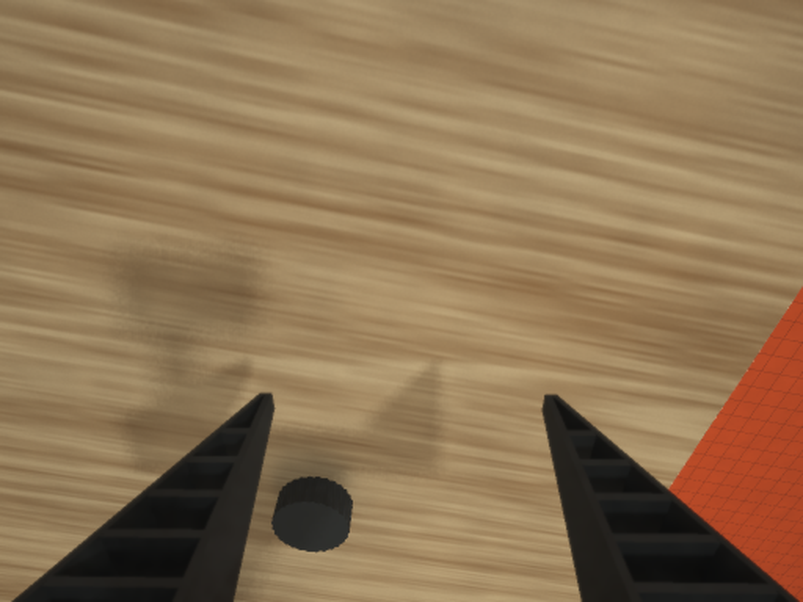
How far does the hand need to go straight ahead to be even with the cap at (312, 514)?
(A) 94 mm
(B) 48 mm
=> (B) 48 mm
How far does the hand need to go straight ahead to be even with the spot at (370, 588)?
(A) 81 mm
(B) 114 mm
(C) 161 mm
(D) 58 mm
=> (D) 58 mm
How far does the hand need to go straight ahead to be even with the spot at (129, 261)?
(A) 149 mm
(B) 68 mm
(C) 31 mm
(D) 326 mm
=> (B) 68 mm
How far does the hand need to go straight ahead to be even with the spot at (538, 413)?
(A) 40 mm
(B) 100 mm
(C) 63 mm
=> (C) 63 mm
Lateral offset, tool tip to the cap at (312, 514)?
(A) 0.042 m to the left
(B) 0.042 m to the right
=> (A) 0.042 m to the left
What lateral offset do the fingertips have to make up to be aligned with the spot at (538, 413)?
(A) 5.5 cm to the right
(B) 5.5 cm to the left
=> (A) 5.5 cm to the right
